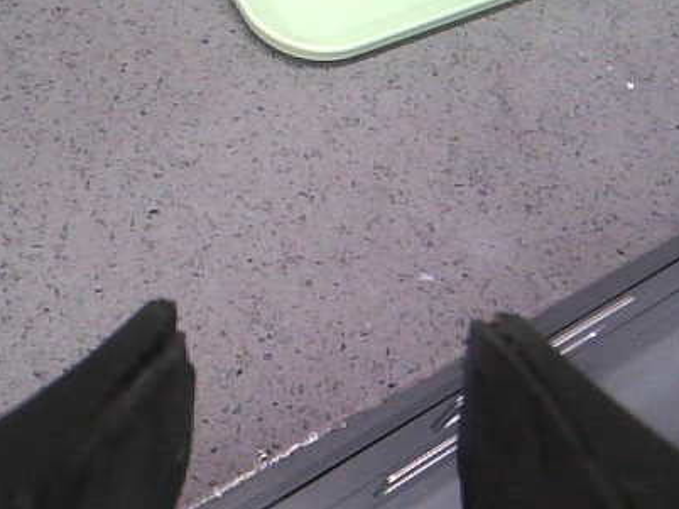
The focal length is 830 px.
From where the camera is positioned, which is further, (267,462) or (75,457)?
(267,462)

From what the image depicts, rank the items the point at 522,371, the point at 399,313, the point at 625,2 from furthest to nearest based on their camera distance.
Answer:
1. the point at 625,2
2. the point at 399,313
3. the point at 522,371

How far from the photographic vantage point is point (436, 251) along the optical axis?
1.021 feet

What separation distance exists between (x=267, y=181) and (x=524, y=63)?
0.427 feet

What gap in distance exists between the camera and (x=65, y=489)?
7.7 centimetres

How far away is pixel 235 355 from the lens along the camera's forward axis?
28.3 cm

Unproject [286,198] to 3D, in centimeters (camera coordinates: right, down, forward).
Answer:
(-2.0, -2.1, 31.1)

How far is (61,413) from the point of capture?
0.284ft

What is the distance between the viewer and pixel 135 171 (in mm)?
308

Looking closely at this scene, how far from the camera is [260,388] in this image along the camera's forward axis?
0.917ft

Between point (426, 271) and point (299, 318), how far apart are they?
51 mm

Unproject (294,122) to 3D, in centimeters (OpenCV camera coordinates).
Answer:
(-1.8, -5.2, 32.7)

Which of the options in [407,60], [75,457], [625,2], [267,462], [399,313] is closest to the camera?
[75,457]

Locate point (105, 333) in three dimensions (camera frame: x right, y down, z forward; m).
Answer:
(-0.078, 0.026, 0.281)

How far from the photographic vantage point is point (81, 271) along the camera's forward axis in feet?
0.946

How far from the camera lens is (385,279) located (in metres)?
0.303

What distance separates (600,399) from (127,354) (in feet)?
0.179

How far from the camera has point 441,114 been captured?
1.115 ft

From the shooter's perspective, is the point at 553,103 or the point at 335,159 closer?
the point at 335,159

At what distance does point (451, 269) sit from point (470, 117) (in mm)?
72

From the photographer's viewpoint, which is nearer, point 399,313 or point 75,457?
point 75,457

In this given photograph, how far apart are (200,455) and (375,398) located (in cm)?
6.0

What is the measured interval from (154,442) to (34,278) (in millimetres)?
200
